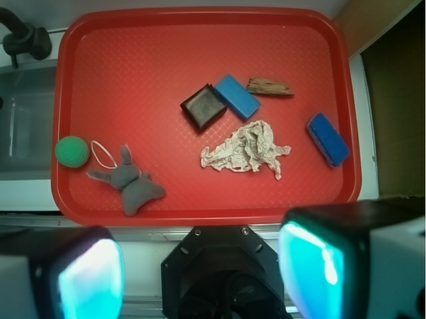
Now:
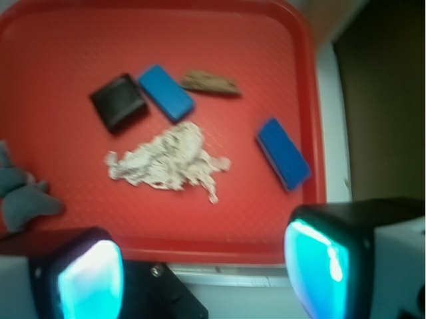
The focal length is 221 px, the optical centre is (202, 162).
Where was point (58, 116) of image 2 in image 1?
[152, 120]
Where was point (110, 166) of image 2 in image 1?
[202, 157]
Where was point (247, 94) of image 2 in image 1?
[298, 94]
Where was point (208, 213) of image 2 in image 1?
[275, 187]
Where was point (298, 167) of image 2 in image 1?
[340, 149]
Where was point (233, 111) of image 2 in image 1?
[288, 109]
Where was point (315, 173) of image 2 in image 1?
[352, 153]
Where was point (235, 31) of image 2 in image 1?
[284, 41]
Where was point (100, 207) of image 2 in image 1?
[195, 188]
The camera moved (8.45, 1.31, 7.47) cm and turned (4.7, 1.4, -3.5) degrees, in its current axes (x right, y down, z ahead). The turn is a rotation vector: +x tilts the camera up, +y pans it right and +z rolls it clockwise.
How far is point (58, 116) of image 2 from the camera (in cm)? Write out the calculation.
Match in image 1: (152, 120)
Lens distortion: too large to triangulate
Depth by eye ≈ 23.2 cm
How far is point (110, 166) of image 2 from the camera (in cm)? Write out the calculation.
Match in image 1: (202, 157)
Lens distortion: small
Without the rotation = (202, 157) rotated by (-4.7, -1.4, 3.5) degrees = (196, 175)
Shift in x = 196 − 110 = 86 px
Pixels from centre = 196 − 202 = -6 px
Depth = (focal length × move right − pixels from centre × move ahead) ÷ shift = (221 × 8.45 − (-6) × 7.47) ÷ 86 = (1867.45 − (-44.82)) ÷ 86 = 1912.27 ÷ 86 = 22.2 cm
